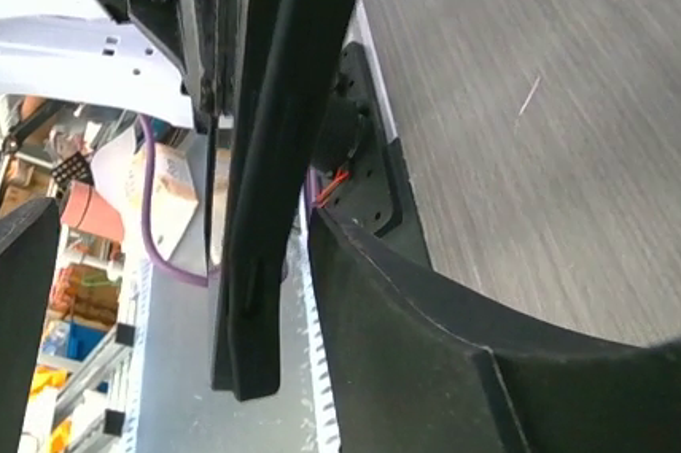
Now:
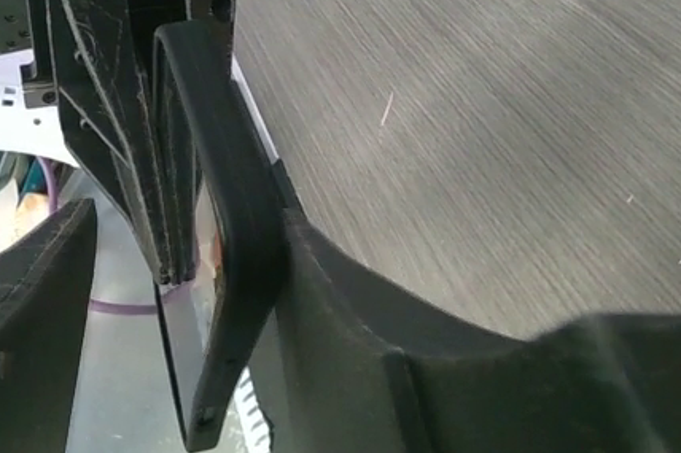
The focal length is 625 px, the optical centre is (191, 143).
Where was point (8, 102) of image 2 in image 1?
[109, 52]
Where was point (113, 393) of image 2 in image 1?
[201, 353]
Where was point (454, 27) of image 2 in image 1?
[632, 2]
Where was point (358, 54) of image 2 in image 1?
[505, 27]
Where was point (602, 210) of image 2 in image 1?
out of view
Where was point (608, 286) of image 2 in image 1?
out of view
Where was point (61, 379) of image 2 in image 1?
on the gripper
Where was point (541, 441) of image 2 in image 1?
on the gripper
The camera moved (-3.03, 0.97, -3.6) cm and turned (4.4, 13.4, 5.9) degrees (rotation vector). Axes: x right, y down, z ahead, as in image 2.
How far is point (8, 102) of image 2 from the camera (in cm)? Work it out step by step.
In image 1: (109, 52)
Lens distortion: small
Corrected for the turn = (109, 52) rotated by (-4.4, -13.4, -5.9) degrees = (-53, 114)
Parallax in x = -53 - 8 = -61 px
Pixels from centre = -53 - 191 = -244 px
Depth = (focal length * move right - pixels from centre * move ahead) / parallax = (625 * (-3.03) - (-244) * (-3.6)) / (-61) = (-1893.75 - 878.4) / (-61) = -2772.15 / (-61) = 45.4 cm
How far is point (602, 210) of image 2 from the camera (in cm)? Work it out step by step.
In image 1: out of view, so can't triangulate
Depth: about 29.6 cm
